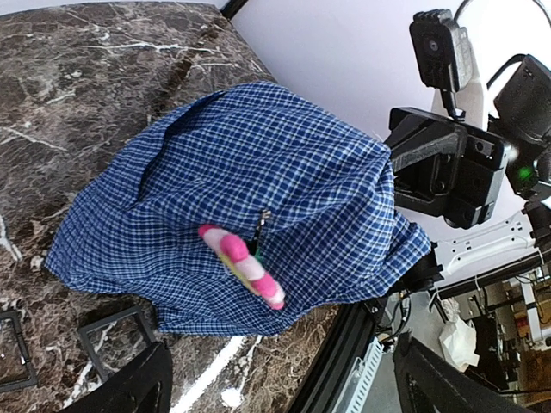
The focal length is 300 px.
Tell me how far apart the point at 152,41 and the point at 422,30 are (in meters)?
0.458

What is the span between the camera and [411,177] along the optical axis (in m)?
0.199

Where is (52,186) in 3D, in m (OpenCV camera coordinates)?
(-0.235, -0.019, 0.255)

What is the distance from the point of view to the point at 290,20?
2.073 feet

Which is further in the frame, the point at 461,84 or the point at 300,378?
the point at 300,378

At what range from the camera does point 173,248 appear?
0.185 meters

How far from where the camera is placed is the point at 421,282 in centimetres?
49.3

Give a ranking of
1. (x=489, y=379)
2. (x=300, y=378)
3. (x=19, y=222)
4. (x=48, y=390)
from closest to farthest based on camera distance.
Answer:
(x=48, y=390), (x=19, y=222), (x=300, y=378), (x=489, y=379)

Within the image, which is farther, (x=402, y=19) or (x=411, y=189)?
(x=402, y=19)

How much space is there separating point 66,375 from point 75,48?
1.377 ft

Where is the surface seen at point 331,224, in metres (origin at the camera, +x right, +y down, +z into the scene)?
(0.032, 0.011, 0.158)

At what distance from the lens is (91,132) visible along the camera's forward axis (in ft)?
1.015

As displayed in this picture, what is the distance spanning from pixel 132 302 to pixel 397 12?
27.86 inches

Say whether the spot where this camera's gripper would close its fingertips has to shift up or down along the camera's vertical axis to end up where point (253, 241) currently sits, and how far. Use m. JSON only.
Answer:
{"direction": "up", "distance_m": 0.033}

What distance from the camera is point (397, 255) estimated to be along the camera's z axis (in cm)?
16.5

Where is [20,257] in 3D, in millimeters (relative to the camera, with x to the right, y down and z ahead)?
(-241, 51, 207)

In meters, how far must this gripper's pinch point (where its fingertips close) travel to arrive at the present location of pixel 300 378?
0.339

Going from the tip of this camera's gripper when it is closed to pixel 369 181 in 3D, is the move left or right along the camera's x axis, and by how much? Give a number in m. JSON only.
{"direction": "right", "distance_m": 0.049}

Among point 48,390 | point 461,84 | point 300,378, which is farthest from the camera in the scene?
point 300,378

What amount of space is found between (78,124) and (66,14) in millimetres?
234

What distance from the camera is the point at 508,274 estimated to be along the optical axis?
1.990 ft

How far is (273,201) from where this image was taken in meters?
0.158

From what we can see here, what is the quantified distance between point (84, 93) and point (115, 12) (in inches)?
8.63

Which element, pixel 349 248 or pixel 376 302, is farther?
pixel 376 302

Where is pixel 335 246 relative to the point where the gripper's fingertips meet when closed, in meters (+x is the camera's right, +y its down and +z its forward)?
(0.032, -0.031, 0.066)

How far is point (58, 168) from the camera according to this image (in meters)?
0.267

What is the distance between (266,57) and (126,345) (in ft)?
2.307
